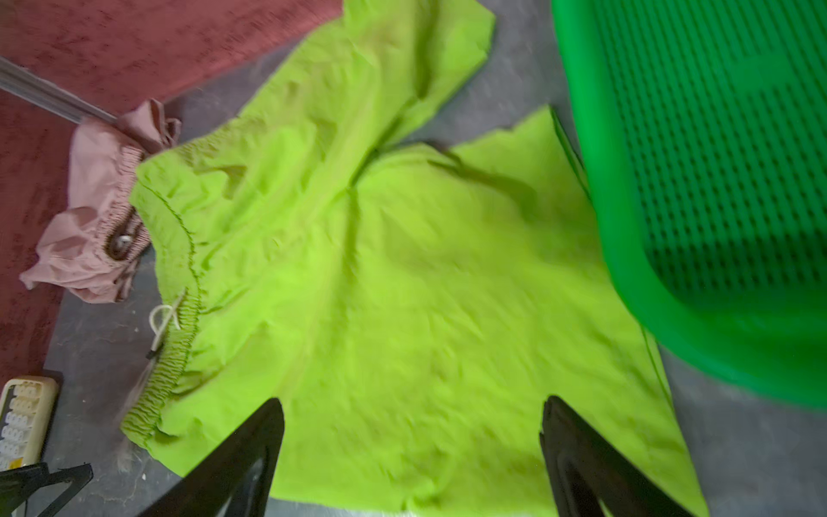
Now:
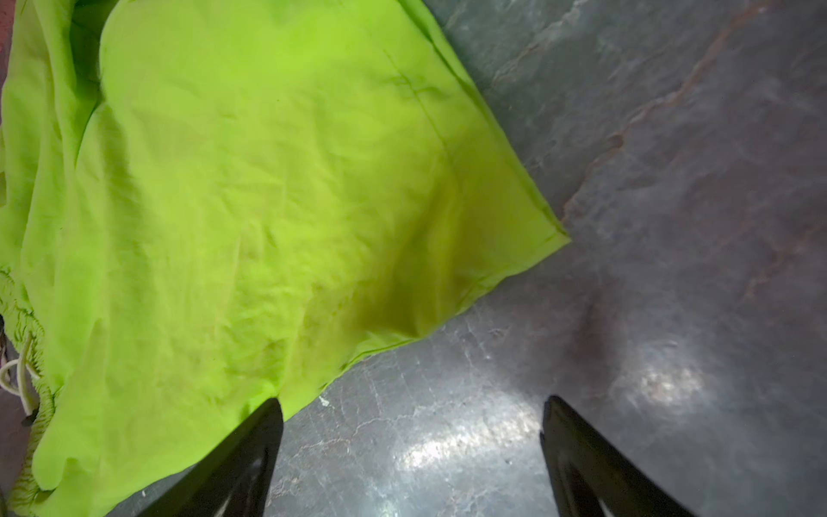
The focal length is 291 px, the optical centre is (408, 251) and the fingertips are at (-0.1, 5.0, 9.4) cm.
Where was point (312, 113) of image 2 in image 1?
[531, 314]
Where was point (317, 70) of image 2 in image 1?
[546, 288]
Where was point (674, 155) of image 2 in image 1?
out of view
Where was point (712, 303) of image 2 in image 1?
out of view
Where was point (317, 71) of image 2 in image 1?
[546, 288]
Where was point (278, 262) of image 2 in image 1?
[459, 392]
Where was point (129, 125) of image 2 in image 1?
[370, 215]
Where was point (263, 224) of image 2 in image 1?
[458, 358]
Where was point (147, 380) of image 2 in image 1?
[322, 417]
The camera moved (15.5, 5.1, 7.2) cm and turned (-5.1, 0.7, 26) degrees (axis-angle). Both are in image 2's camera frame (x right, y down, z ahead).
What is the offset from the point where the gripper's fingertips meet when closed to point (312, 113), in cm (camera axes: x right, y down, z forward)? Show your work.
In image 1: (531, 314)
Lens distortion: small
Without the rotation = (531, 314) rotated by (5.1, -0.7, -26) degrees = (535, 230)
Shift in x = 535 - 312 = 223 px
Pixels from centre = 535 - 408 = 127 px
Depth = (focal length * move right - pixels from centre * move ahead) / shift = (291 * 15.5 - 127 * 7.2) / 223 = (4510.5 - 914.4) / 223 = 3596.1 / 223 = 16.1 cm
Right of the camera ~ -5.3 cm
Down from the camera ~ -7.1 cm
Offset = (right, down, depth) - fingertips = (-5.3, -7.1, 16.1) - (-0.1, 5.0, 9.4) = (-5.2, -12.1, 6.7) cm
Between the fingers? no
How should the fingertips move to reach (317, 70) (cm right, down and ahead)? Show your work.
In image 1: (546, 288)
Lens distortion: small
Without the rotation = (546, 288) rotated by (5.1, -0.7, -26) degrees = (539, 200)
Shift in x = 539 - 317 = 222 px
Pixels from centre = 539 - 408 = 131 px
Depth = (focal length * move right - pixels from centre * move ahead) / shift = (291 * 15.5 - 131 * 7.2) / 222 = (4510.5 - 943.2) / 222 = 3567.3 / 222 = 16.1 cm
Right of the camera ~ -5.0 cm
Down from the camera ~ -9.3 cm
Offset = (right, down, depth) - fingertips = (-5.0, -9.3, 16.1) - (-0.1, 5.0, 9.4) = (-4.9, -14.3, 6.7) cm
Between the fingers? no
